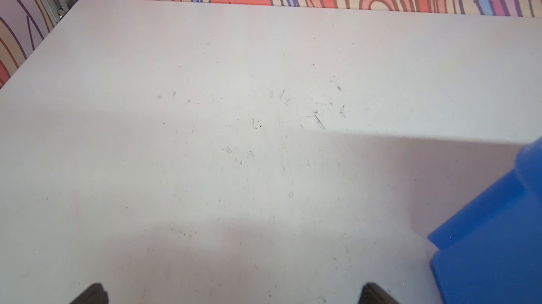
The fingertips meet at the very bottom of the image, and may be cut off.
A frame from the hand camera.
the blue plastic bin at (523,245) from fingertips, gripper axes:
right by 11.1 centimetres / up by 1.3 centimetres / forward by 1.1 centimetres
